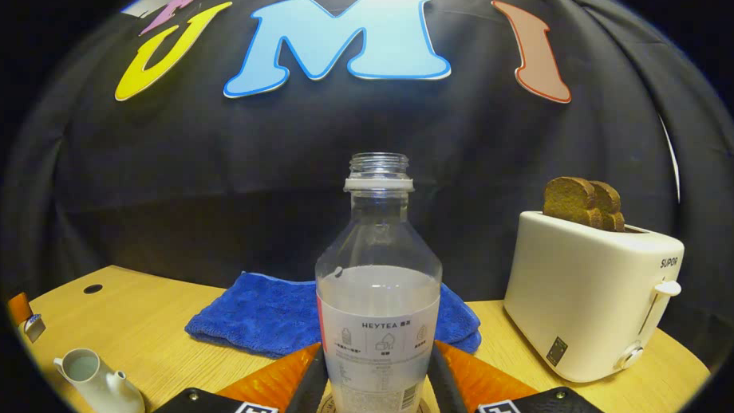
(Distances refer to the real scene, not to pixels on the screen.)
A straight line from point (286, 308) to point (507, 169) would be 0.386 m long.
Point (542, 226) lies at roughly 0.232 m from the camera.
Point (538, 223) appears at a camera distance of 0.240 m.
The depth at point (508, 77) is 0.332 m.
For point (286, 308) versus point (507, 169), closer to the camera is point (286, 308).
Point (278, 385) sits 0.079 m from the camera.
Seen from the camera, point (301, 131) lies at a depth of 0.344 m.
